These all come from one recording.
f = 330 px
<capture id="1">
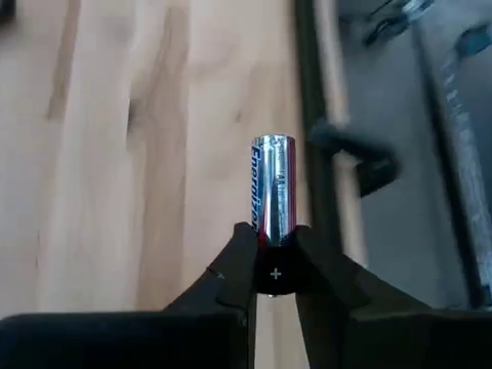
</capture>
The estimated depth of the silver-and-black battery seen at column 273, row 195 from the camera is 9.7 cm.
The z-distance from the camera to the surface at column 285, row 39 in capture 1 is 30.1 cm.
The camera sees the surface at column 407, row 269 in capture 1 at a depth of 113.7 cm.
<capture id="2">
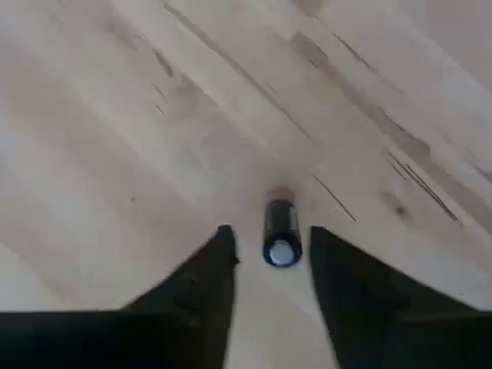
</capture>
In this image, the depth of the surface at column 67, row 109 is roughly 16.5 cm.
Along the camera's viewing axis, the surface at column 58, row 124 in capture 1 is 22.9 cm out.
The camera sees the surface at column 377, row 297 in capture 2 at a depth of 6.4 cm.
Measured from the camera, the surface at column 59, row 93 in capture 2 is 16.5 cm away.
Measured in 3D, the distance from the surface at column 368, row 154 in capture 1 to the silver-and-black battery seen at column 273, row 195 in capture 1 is 18.0 cm.
